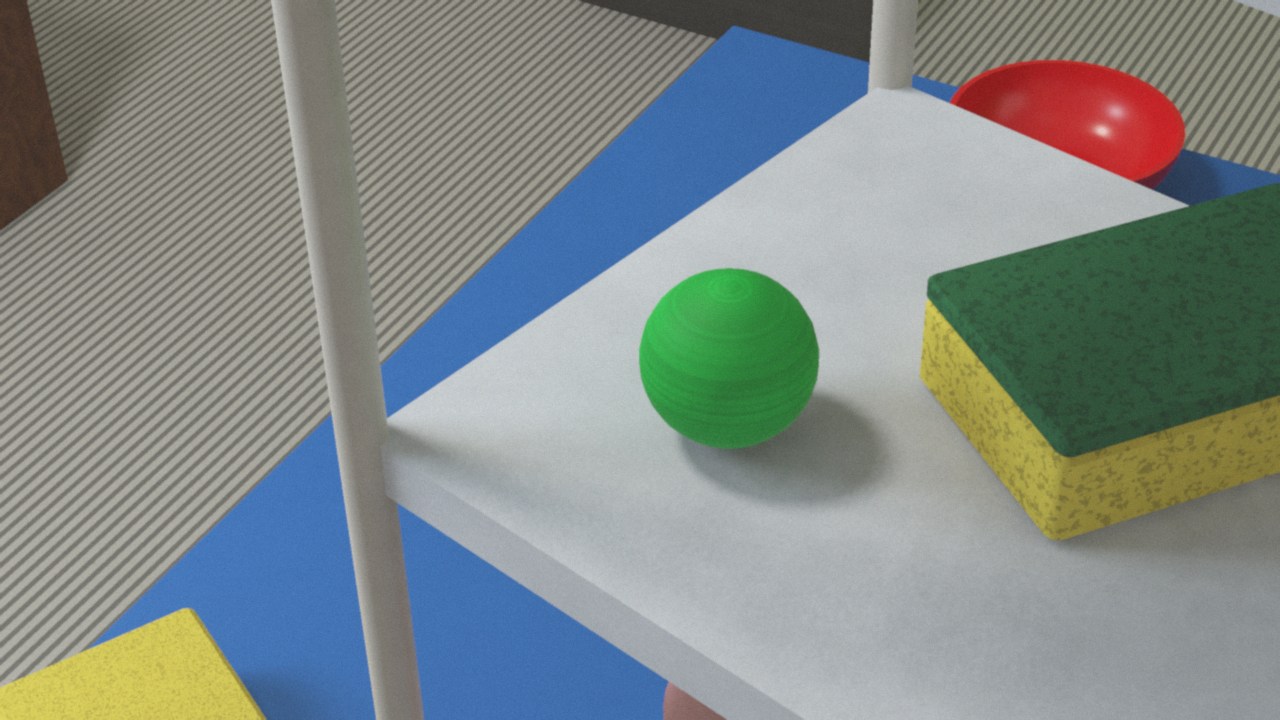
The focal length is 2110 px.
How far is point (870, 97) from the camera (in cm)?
62.9
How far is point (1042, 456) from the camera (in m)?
0.472
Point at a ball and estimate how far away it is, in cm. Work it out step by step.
Location: (729, 358)
Edge pixels: (729, 268), (729, 448)
Span in pixels = 448 − 268 = 180 px
True span ≈ 4.2 cm
Depth = focal length × true span / span in pixels = 2110 × 4.2 / 180 = 49.2 cm
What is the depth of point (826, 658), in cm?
45.6
